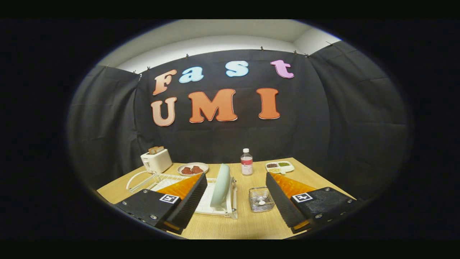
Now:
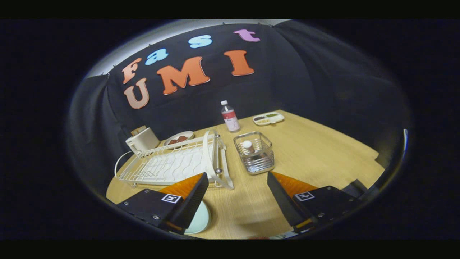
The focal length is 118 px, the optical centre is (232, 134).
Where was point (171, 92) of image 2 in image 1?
[197, 122]
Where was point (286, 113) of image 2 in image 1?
[296, 163]
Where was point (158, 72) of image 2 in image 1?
[190, 95]
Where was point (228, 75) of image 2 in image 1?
[254, 116]
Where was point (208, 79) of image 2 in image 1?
[235, 117]
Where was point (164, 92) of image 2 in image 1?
[191, 120]
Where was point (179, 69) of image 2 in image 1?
[211, 100]
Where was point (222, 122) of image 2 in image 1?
[238, 162]
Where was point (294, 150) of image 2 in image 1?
hidden
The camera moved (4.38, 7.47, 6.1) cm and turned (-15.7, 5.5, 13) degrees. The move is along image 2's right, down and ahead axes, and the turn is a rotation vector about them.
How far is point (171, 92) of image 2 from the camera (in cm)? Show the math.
Match in image 1: (197, 122)
Lens distortion: too large to triangulate
Estimated depth ~ 65.1 cm
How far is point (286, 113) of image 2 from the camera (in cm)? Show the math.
Match in image 1: (296, 163)
Lens distortion: too large to triangulate
Estimated depth ~ 61.2 cm
